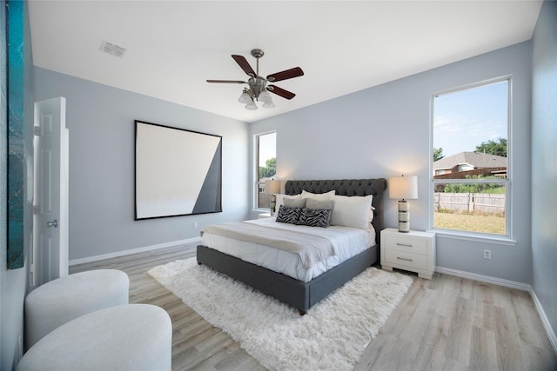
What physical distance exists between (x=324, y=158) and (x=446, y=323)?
3065 mm

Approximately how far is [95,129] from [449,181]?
542 cm

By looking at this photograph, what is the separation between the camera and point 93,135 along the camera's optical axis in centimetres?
359

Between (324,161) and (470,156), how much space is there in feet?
7.20

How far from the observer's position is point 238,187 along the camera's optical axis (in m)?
5.73

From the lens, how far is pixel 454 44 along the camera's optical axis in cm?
263

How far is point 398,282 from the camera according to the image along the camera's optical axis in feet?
9.04

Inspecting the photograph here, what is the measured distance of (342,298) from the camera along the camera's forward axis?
2.38m

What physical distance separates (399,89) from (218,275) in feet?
12.5

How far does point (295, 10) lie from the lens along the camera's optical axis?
2.13 meters

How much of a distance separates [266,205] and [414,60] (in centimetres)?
410

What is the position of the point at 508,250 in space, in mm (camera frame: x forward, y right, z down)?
(2645, 2714, 770)

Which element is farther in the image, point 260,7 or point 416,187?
point 416,187

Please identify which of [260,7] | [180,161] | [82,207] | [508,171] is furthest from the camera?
[180,161]

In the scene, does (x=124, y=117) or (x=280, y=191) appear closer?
(x=124, y=117)

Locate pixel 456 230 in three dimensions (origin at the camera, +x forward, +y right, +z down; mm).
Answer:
(3115, 2472, 628)

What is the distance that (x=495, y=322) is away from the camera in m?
1.98

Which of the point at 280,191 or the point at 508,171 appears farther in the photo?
the point at 280,191

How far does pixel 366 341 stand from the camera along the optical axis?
1.74 meters

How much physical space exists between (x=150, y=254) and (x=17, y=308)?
2842 mm

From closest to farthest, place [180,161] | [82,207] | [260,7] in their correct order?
[260,7] < [82,207] < [180,161]

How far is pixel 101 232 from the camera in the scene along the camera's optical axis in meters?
3.64

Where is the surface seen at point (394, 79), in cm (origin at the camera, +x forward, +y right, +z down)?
(350, 181, -166)
